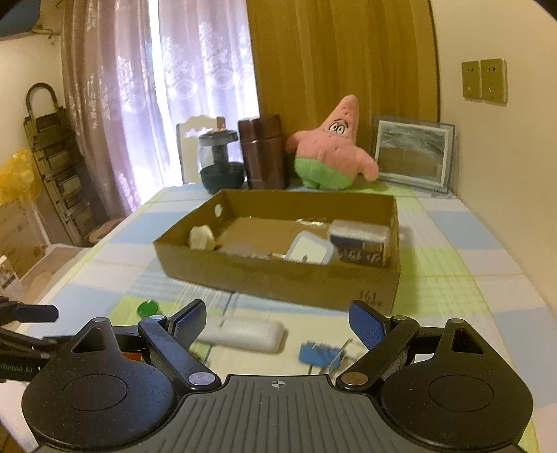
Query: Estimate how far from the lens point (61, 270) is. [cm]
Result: 90.1
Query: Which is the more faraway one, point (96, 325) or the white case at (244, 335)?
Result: white case at (244, 335)
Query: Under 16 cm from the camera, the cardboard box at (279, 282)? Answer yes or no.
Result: No
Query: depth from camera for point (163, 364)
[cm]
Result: 6.5
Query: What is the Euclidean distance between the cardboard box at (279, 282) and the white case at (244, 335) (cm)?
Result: 7.5
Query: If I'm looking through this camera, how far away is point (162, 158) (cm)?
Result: 158.3
